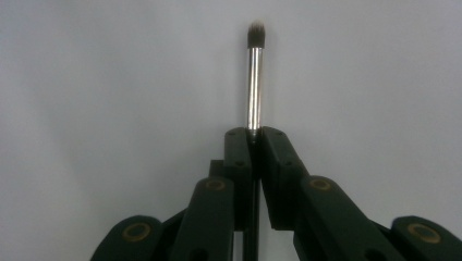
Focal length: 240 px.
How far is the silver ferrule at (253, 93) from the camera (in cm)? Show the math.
Real size: about 3.4 cm
Endpoints: (253, 135), (255, 48)
Apparent size = sqrt((255 - 253)^2 + (135 - 48)^2) = 87 px
Distance from the camera = focal length * real size / apparent size = 240 * 3.4 / 87 = 9.4 cm
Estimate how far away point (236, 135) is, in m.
0.092
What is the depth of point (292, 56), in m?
0.111
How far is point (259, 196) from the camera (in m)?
0.094
